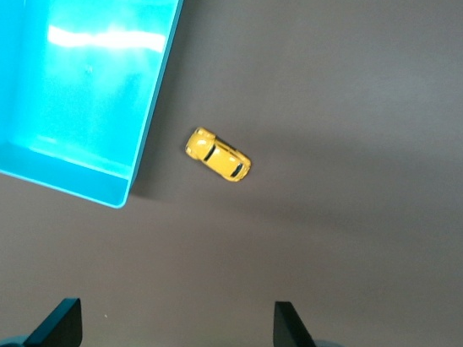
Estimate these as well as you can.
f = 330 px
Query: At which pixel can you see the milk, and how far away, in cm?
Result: I can't spot any milk.
Query: Exercise: find the lateral displacement from the fingertips to the car at (219, 154). (Unit: cm)
Result: About 4.1 cm right.
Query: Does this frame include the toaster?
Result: no
